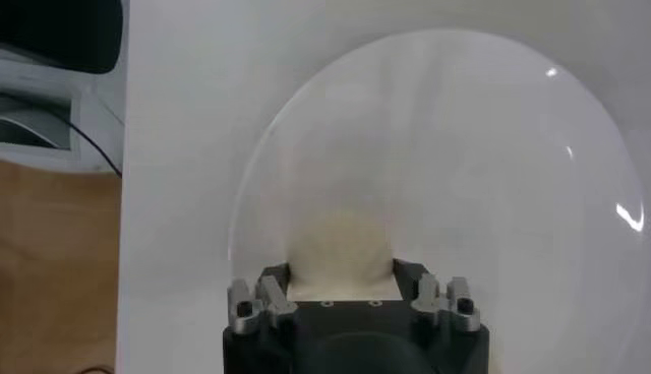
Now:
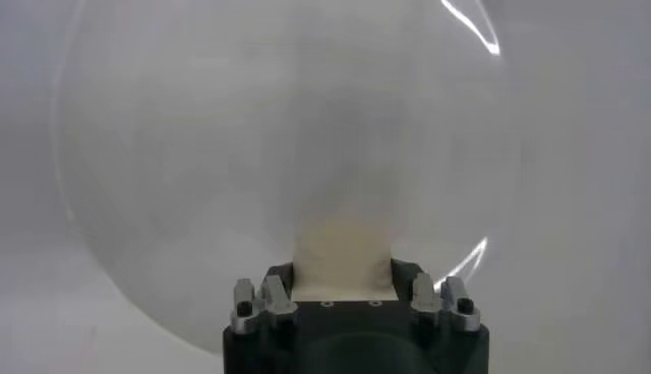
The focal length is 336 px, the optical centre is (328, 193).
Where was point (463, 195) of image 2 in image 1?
[582, 307]
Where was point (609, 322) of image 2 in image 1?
out of view
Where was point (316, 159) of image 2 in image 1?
[442, 266]
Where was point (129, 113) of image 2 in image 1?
[284, 222]
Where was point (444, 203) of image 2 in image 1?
[561, 314]
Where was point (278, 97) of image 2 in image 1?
[412, 208]
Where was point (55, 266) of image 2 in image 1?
[207, 351]
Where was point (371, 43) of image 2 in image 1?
[501, 159]
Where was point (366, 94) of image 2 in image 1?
[493, 206]
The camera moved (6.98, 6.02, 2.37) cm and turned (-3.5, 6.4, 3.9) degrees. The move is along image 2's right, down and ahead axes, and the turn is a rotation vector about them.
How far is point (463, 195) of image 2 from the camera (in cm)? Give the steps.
Match in image 1: (582, 307)
Lens distortion: small
With the camera's turn undone = (582, 307) rotated by (3.5, -6.4, -3.9) degrees = (530, 263)
Disparity in y = 263 − 195 = 68 px
Pixels from centre = 263 − 193 = 70 px
Depth = (focal length × move down − pixels from centre × move ahead) ÷ disparity = (336 × 6.02 − 70 × 2.37) ÷ 68 = (2022.72 − 165.9) ÷ 68 = 1856.82 ÷ 68 = 27.3 cm
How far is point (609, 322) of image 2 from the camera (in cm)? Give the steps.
Match in image 1: out of view, so can't triangulate
Depth ≈ 33.0 cm
